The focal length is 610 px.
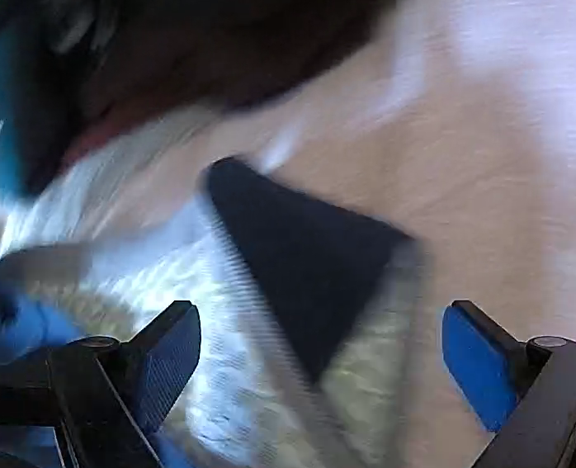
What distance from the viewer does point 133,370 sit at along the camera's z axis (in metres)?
0.098

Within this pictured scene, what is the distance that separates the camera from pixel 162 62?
331 millimetres

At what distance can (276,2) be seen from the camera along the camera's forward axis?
11.78 inches

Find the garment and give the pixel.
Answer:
(309, 254)

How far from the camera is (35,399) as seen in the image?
83 mm

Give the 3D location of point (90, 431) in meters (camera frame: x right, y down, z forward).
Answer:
(-0.025, 0.025, 0.073)

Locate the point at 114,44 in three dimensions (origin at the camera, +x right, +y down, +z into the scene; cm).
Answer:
(-10.8, -11.4, 35.5)

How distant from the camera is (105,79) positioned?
14.19 inches

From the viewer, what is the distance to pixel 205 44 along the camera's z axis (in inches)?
12.35

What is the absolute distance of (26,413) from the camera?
80mm

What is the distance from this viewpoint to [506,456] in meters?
0.067
